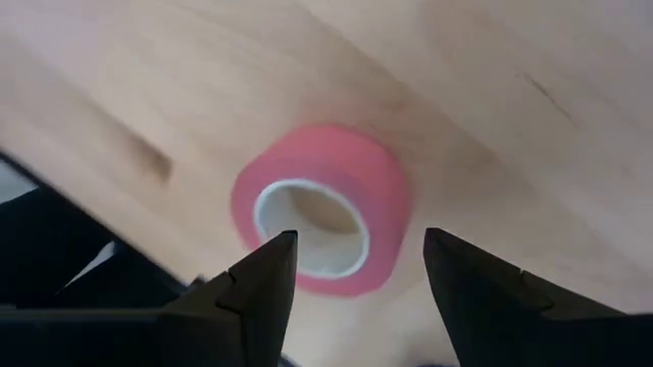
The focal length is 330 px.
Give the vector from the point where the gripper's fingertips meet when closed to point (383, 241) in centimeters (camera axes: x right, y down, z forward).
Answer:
(0.8, -0.1, 0.0)

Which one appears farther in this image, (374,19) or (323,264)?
(323,264)

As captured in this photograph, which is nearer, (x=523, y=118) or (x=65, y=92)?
(x=523, y=118)

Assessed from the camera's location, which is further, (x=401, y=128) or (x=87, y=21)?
(x=87, y=21)

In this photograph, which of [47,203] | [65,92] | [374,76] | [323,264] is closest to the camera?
[374,76]

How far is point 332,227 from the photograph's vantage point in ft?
0.473

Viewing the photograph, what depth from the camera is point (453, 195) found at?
0.392 ft

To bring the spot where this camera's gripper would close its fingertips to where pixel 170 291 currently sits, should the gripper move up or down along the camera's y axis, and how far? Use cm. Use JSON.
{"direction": "down", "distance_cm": 5.6}

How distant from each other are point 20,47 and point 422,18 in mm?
187

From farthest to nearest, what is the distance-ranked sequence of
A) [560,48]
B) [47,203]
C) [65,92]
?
[47,203], [65,92], [560,48]

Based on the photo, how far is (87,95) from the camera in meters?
0.160

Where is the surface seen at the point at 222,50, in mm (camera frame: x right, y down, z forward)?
(-38, -50, 121)

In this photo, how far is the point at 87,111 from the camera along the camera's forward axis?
167 mm

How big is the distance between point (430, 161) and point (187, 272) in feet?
0.587

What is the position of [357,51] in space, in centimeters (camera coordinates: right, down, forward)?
(0.9, -4.3, 10.4)

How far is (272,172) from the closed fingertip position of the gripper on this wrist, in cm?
3.7

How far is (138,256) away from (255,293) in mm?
210

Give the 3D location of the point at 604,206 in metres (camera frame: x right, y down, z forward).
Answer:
(0.086, 0.006, 0.103)

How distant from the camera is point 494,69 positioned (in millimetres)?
93

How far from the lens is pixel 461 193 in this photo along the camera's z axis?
118mm

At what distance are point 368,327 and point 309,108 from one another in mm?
126

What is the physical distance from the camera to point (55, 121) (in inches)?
7.13

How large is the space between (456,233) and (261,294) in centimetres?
8.7

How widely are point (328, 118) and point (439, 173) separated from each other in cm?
4.4

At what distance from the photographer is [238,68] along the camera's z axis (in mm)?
122

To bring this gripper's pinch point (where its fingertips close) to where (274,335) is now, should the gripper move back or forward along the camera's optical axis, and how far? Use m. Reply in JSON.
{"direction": "back", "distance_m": 0.029}

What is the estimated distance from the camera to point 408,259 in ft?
0.474
